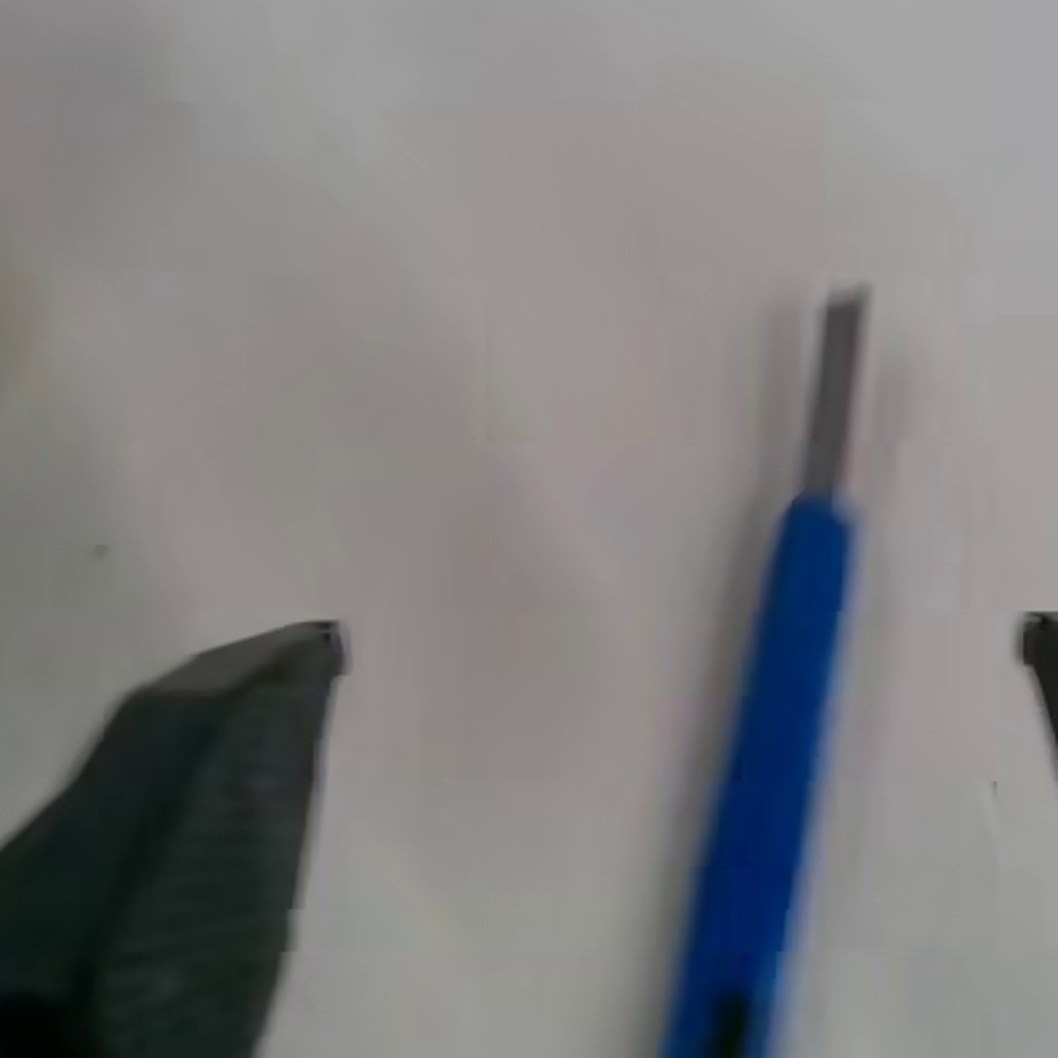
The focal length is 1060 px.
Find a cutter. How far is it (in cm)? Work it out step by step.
Location: (769, 732)
Opposite edges: (730, 743), (822, 759)
Span in pixels = sqrt((822 - 730)**2 + (759 - 743)**2) = 93 px
True span ~ 1.4 cm
Distance from the camera = focal length * true span / span in pixels = 1060 * 1.4 / 93 = 16.0 cm
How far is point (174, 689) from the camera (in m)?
0.077
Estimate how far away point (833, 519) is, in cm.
17.5
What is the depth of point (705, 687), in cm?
17.3
